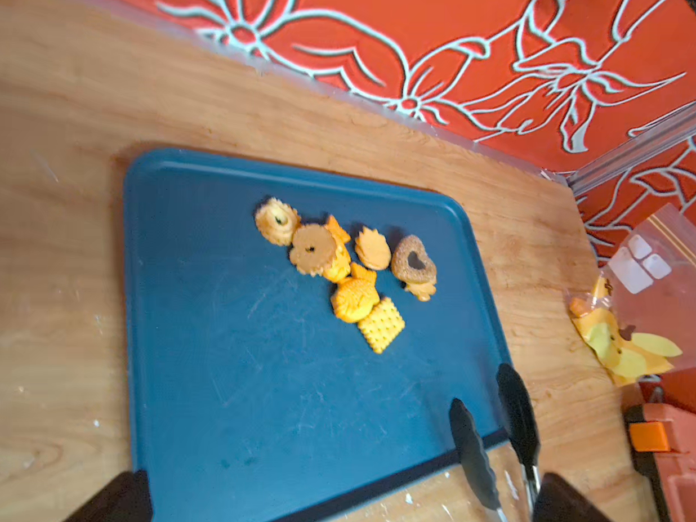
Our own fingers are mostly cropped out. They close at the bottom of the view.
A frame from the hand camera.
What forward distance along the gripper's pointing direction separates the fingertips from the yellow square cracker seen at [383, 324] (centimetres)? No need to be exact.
23

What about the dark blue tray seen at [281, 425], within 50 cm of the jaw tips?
yes

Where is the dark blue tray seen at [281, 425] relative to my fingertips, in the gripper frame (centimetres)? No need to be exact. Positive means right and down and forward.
[-4, 13, 14]

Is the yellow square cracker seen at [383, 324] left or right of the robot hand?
right

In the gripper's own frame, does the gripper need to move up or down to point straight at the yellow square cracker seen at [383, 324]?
down

